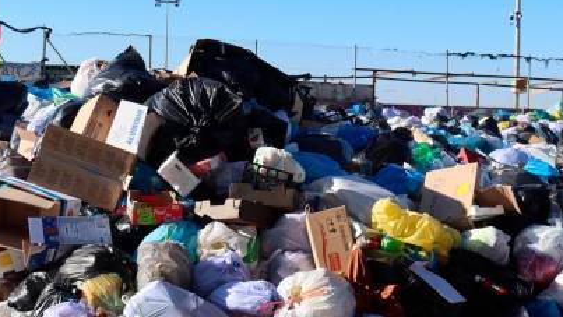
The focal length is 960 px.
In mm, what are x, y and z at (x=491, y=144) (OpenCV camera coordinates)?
(2522, -167, 11928)

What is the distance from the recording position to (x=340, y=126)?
997 cm

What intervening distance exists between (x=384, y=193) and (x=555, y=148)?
4818mm

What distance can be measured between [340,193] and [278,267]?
3.57ft

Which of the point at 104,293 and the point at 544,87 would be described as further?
the point at 544,87

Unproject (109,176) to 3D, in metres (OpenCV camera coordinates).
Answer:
(-1.28, 0.14, 7.10)

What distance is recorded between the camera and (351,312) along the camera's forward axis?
5.58 metres

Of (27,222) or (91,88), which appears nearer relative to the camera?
(27,222)

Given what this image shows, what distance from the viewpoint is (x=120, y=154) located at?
23.5 feet

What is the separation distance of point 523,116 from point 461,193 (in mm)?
10894

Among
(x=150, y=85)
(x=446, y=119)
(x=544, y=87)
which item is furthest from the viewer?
(x=544, y=87)

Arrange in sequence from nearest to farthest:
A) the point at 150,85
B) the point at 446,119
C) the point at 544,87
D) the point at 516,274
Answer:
1. the point at 516,274
2. the point at 150,85
3. the point at 446,119
4. the point at 544,87

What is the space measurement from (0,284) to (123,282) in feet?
3.25

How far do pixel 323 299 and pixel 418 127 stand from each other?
7772 millimetres

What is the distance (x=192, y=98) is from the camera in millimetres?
7592

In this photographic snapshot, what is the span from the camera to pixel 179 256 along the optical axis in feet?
19.5

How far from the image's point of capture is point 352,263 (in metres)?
6.00

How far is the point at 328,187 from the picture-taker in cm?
728

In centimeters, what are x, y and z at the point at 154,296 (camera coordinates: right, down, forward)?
(-72, 78, 540)

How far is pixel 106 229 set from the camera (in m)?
6.50

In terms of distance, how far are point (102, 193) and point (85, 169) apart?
0.23m

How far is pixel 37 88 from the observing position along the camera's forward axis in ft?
35.5

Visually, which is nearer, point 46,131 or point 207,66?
point 46,131
